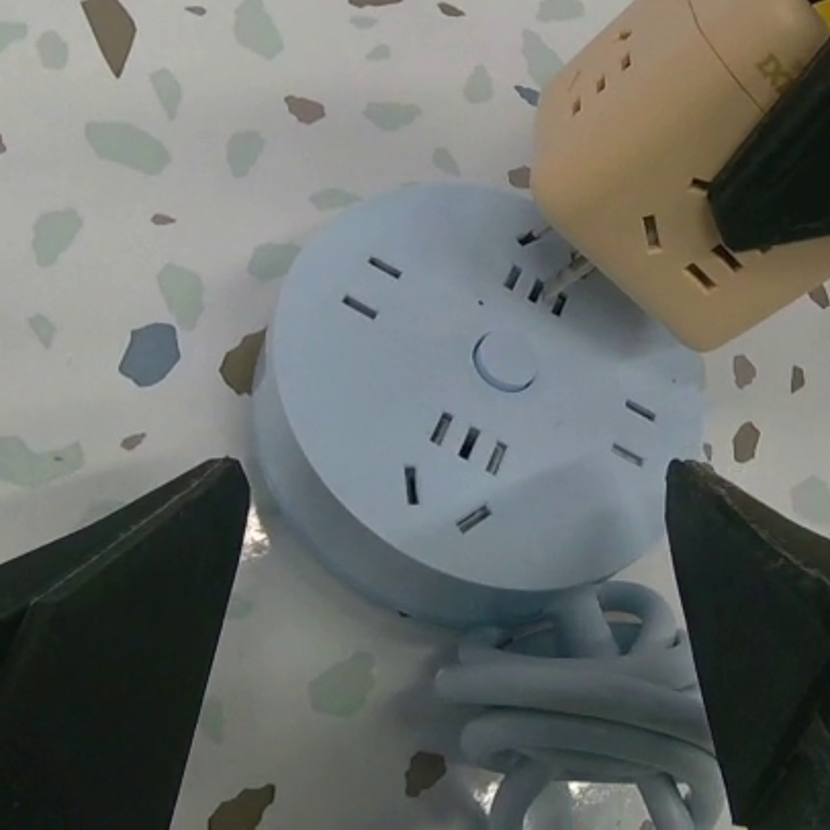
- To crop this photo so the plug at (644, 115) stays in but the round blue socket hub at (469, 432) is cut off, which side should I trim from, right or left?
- Left.
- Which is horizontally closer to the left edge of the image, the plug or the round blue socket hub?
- The round blue socket hub.
